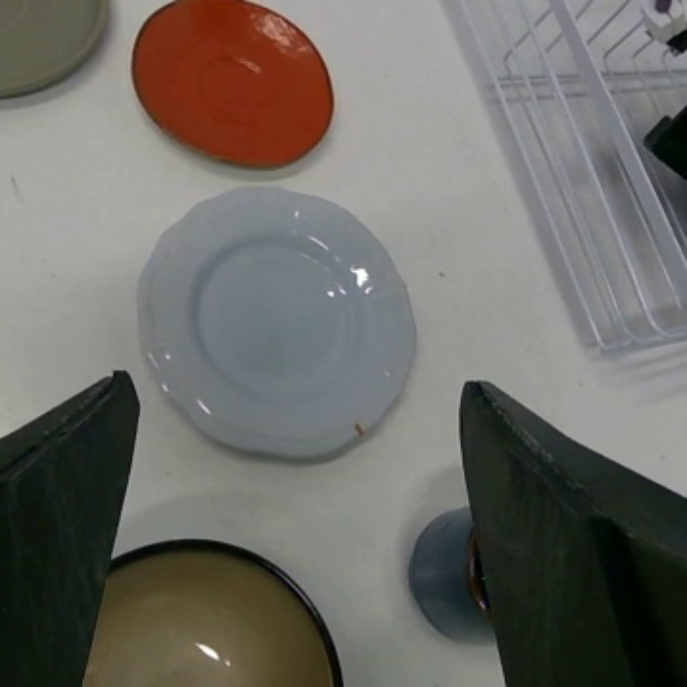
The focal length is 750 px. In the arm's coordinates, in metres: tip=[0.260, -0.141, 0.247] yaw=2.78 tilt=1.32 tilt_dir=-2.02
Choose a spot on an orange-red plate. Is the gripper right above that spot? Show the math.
Orange-red plate: at (227, 77)
Where the gripper would land: (150, 536)
Gap right in the image ≈ 0.017 m
Gap up in the image ≈ 0.264 m
Image right, in the arm's axes = (cos(yaw), sin(yaw)) = (cos(2.78), sin(2.78)) = (-0.935, 0.354)
Image up, in the arm's axes = (-sin(yaw), cos(yaw)) = (-0.354, -0.935)
Move = gap right * image right + gap up * image up = 0.017 * (-0.935, 0.354) + 0.264 * (-0.354, -0.935) = (-0.109, -0.241) m
New position = tip + move = (0.260, -0.141) + (-0.109, -0.241) = (0.151, -0.382) m
Length of the move = sqrt((-0.109)^2 + (-0.241)^2) = 0.265 m
Lined up (within 0.02 m)? 0.265 >= 0.02, so no
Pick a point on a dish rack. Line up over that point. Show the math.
Dish rack: at (641, 260)
Where the gripper would land: (150, 536)
Gap right in the image ≈ 0.314 m
Gap up in the image ≈ 0.199 m
Image right, in the arm's axes = (cos(yaw), sin(yaw)) = (cos(2.78), sin(2.78)) = (-0.935, 0.354)
Image up, in the arm's axes = (-sin(yaw), cos(yaw)) = (-0.354, -0.935)
Move = gap right * image right + gap up * image up = 0.314 * (-0.935, 0.354) + 0.199 * (-0.354, -0.935) = (-0.364, -0.075) m
New position = tip + move = (0.260, -0.141) + (-0.364, -0.075) = (-0.104, -0.216) m
Length of the move = sqrt((-0.364)^2 + (-0.075)^2) = 0.372 m
Lined up before moving (within 0.02 m)? 0.372 >= 0.02, so no
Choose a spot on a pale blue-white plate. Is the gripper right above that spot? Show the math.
Pale blue-white plate: at (279, 336)
Where the gripper would land: (150, 536)
Gap right in the image ≈ 0.057 m
Gap up in the image ≈ 0.106 m
Image right, in the arm's axes = (cos(yaw), sin(yaw)) = (cos(2.78), sin(2.78)) = (-0.935, 0.354)
Image up, in the arm's axes = (-sin(yaw), cos(yaw)) = (-0.354, -0.935)
Move = gap right * image right + gap up * image up = 0.057 * (-0.935, 0.354) + 0.106 * (-0.354, -0.935) = (-0.091, -0.079) m
New position = tip + move = (0.260, -0.141) + (-0.091, -0.079) = (0.169, -0.220) m
Length of the move = sqrt((-0.091)^2 + (-0.079)^2) = 0.121 m
Lined up (within 0.02 m)? 0.121 >= 0.02, so no
